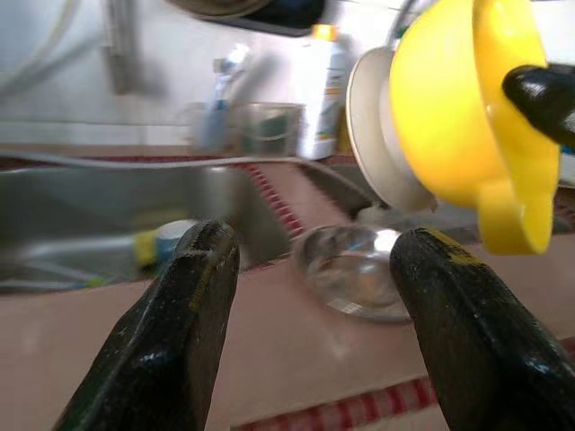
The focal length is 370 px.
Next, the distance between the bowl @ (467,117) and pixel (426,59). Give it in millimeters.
About 39 mm apart.
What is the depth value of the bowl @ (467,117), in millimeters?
Depth: 173 mm.
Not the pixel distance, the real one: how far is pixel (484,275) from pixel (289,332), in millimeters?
About 222 mm, straight-line.
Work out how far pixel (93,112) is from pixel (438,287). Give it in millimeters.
Just about 664 mm.
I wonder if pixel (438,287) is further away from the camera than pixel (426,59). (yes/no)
No
